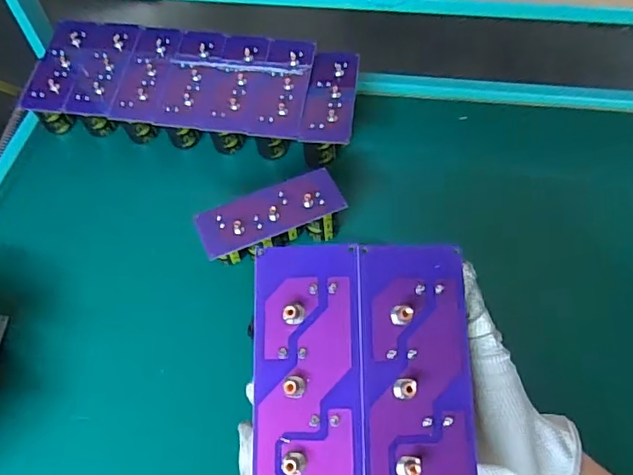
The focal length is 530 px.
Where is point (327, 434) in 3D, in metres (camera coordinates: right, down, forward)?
(0.005, 0.094, 0.253)

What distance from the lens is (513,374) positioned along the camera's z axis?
11.07 inches

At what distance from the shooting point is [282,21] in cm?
166.8

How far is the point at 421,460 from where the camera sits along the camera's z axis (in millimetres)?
249

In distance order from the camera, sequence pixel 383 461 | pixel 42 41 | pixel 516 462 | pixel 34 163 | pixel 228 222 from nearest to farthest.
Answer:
1. pixel 383 461
2. pixel 516 462
3. pixel 228 222
4. pixel 34 163
5. pixel 42 41

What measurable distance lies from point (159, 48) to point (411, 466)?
1.842 ft

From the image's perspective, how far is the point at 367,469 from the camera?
24.6 centimetres

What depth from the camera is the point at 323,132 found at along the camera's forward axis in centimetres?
56.2

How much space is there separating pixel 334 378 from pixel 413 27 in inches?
59.61

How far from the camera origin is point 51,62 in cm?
63.4

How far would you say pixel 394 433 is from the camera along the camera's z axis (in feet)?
0.823

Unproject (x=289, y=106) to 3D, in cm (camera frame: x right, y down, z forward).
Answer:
(-2.9, -14.3, 57.7)

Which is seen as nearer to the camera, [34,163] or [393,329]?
[393,329]

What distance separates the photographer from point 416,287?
0.879 feet

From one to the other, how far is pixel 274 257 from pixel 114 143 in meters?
0.442

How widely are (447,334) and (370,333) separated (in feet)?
0.125

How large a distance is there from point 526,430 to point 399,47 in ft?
4.906

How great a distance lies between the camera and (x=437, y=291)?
0.268 m

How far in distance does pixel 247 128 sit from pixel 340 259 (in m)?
0.342

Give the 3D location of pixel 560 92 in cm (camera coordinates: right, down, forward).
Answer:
(32.2, -19.2, 69.9)

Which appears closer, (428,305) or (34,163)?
(428,305)

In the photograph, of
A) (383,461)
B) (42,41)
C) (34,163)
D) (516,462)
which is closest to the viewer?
(383,461)

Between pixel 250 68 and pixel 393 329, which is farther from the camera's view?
pixel 250 68
